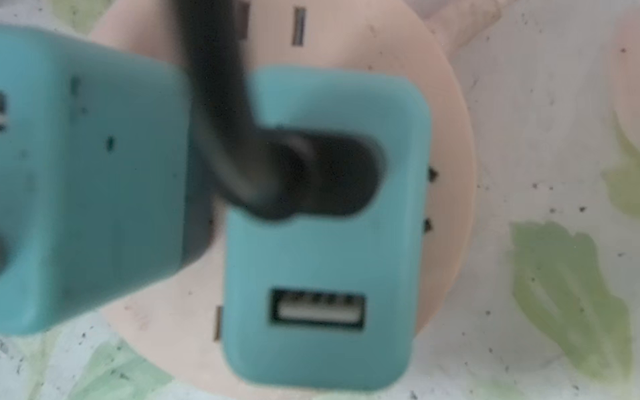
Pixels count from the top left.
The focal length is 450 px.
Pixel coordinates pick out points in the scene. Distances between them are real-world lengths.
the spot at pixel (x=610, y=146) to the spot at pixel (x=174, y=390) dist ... 14.9 cm.
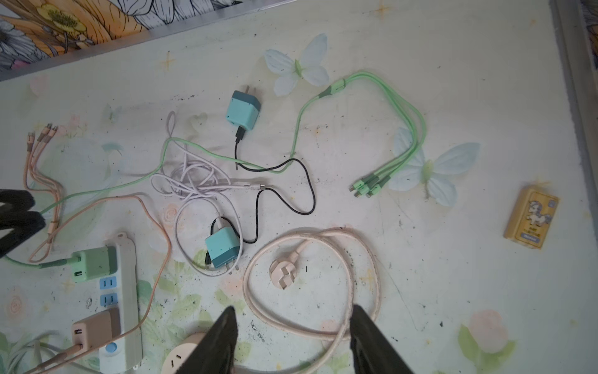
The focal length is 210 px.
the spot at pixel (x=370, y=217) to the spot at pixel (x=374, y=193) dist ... 3.1 cm.
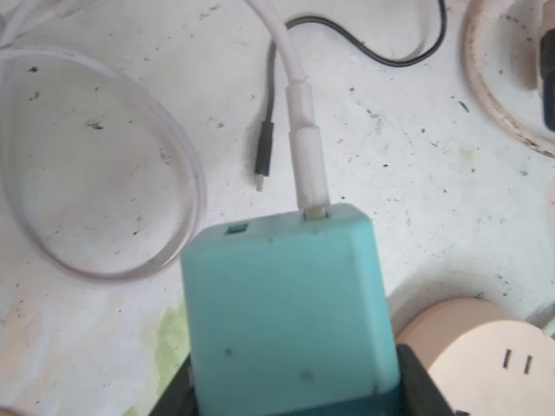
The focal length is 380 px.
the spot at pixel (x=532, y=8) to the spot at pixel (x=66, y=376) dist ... 28.8 cm.
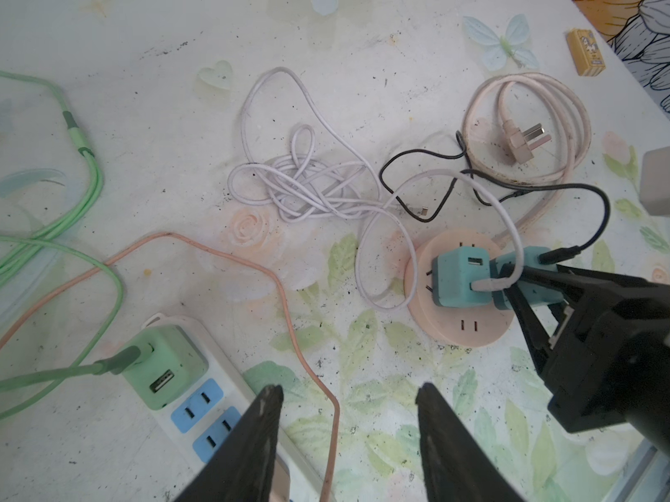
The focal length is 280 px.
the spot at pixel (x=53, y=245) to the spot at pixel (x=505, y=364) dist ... 40.3 cm.
